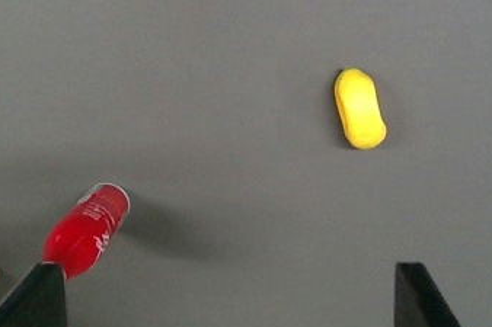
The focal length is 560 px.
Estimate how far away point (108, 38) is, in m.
0.610
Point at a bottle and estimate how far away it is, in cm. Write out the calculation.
Position in the image: (74, 244)
Opposite edges: (68, 213), (106, 242)
Apparent size = √((106 − 68)² + (242 − 213)²) = 48 px
True size ≈ 4.7 cm
Distance = focal length × true size / apparent size = 560 × 4.7 / 48 = 54.8 cm
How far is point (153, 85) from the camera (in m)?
0.618
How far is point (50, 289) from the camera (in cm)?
13.4
